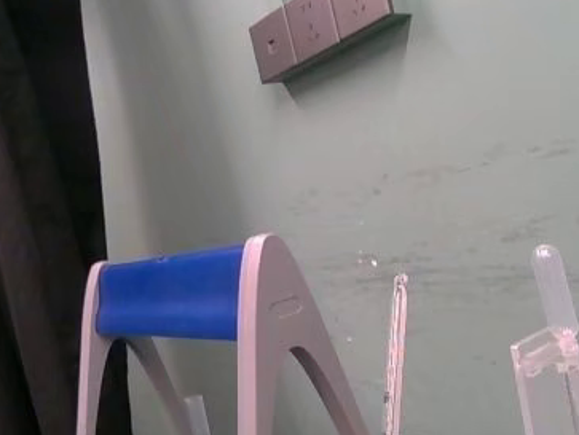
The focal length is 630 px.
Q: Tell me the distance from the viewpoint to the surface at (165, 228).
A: 131.3 centimetres
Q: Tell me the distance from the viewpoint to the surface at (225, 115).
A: 108.6 centimetres
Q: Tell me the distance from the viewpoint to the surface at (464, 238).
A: 75.4 centimetres
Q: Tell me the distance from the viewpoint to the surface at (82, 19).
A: 133.3 centimetres
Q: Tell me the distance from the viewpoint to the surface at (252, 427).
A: 40.4 centimetres
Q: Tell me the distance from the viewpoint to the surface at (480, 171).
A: 72.5 centimetres
